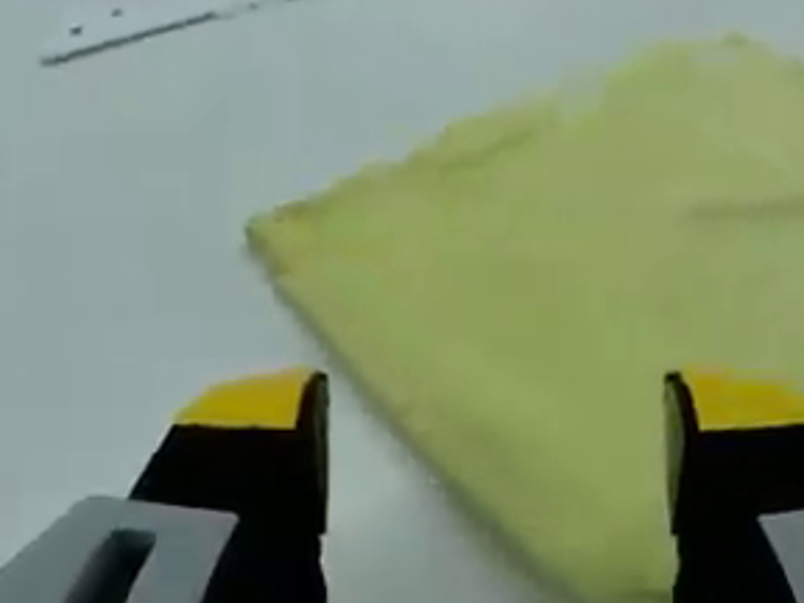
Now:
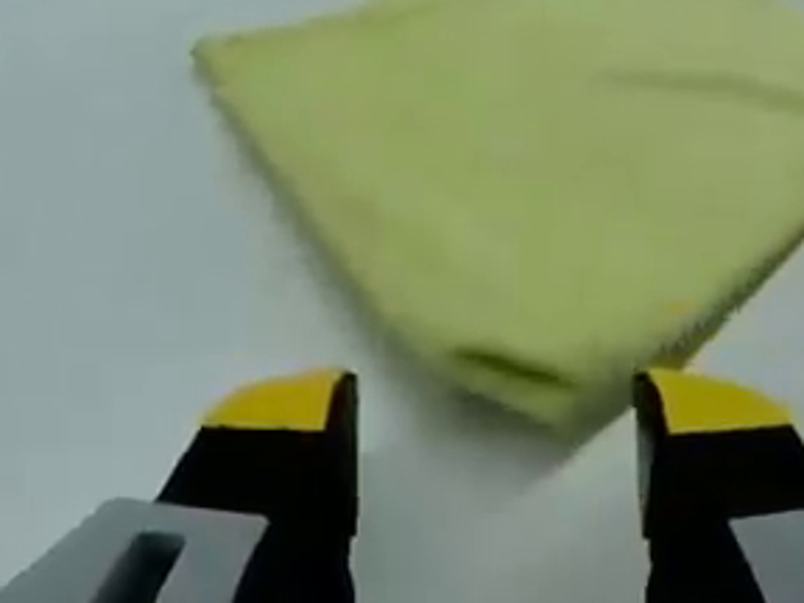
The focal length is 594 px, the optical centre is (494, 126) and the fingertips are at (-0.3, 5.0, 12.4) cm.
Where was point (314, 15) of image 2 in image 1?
[366, 162]
